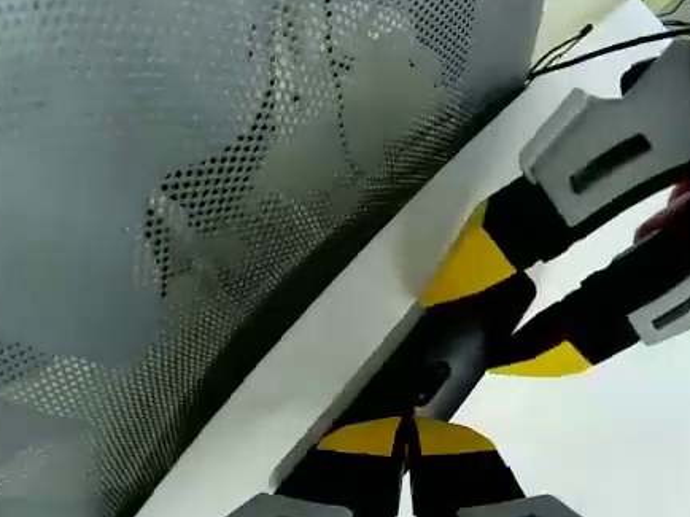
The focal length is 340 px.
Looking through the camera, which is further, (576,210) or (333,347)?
(333,347)

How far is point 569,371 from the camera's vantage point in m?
0.099

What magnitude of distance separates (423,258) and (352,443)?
0.290 feet

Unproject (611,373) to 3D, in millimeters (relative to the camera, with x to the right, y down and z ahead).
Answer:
(156, 70, 144)

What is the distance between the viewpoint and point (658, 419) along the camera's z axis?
0.139 m

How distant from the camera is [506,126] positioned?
0.166 metres

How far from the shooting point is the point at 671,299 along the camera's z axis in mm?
66

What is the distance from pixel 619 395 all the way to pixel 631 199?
15.9 cm

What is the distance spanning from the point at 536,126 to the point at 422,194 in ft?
0.313

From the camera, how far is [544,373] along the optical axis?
10.6cm

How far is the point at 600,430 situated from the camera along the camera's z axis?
137mm

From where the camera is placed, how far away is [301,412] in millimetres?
132

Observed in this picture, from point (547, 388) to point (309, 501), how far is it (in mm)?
141

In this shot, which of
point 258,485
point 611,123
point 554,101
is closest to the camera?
point 611,123

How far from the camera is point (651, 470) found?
130 millimetres

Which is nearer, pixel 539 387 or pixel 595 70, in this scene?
pixel 539 387

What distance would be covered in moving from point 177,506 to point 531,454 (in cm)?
18.5

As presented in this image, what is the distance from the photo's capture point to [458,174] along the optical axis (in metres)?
0.157

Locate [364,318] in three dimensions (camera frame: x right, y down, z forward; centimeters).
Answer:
(0.8, 2.6, 14.2)

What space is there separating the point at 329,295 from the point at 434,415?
6.7 centimetres

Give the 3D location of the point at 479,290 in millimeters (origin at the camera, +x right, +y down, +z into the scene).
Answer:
(47, 11, 110)

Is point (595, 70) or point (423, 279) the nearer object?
point (423, 279)

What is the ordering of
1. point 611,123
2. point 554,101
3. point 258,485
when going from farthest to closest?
point 554,101 > point 258,485 > point 611,123
